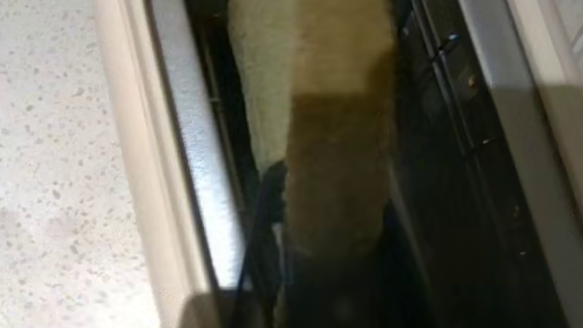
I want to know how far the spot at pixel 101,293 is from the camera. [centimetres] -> About 29.9 cm.
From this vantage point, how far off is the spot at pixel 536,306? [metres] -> About 0.151 m.
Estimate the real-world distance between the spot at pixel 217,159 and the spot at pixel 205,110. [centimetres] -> About 1.4 cm.
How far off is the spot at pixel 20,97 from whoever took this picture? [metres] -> About 0.322 m.
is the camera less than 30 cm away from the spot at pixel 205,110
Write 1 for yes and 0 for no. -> 1
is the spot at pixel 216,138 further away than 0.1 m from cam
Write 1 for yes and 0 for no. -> 1
